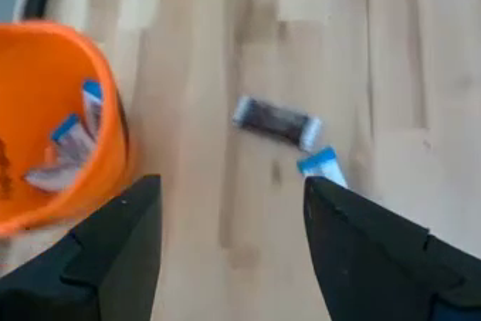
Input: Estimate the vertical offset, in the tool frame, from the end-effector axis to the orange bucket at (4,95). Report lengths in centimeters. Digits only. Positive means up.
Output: -7.0
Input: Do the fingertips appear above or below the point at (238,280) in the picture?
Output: above
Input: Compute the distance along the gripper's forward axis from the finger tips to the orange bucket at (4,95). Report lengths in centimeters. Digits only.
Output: 30.1
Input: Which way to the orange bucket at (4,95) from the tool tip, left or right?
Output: left
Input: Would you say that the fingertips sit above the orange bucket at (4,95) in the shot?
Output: no
